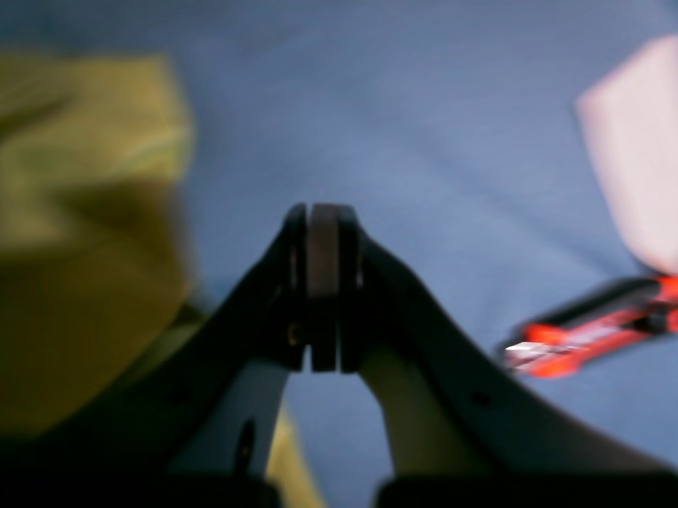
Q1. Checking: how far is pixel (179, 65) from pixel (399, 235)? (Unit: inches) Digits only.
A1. 4.4

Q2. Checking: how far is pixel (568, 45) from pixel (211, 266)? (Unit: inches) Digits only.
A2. 8.2

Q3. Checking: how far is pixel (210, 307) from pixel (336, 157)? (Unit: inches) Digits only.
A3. 3.2

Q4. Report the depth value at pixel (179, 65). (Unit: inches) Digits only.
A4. 5.4

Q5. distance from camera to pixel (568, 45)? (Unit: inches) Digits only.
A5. 7.9

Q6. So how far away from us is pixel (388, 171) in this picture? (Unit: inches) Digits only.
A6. 6.8

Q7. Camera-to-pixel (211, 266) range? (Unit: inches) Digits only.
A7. 5.9

